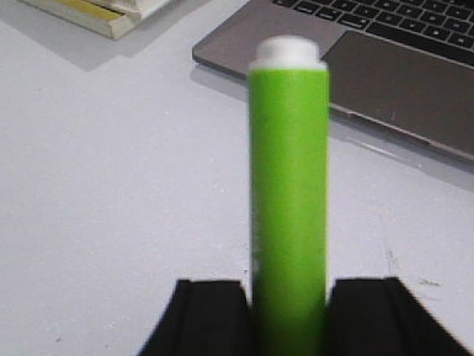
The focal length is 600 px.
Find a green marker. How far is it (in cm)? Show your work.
Location: (288, 79)
Edges: (253, 253), (325, 253)
Size in pixels = 325 - 253 = 72 px
Real size: about 1.3 cm
Distance from the camera = focal length * real size / size in pixels = 600 * 1.3 / 72 = 10.8 cm
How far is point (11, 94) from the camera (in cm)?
39.9
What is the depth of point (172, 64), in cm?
43.0
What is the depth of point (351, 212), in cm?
33.7
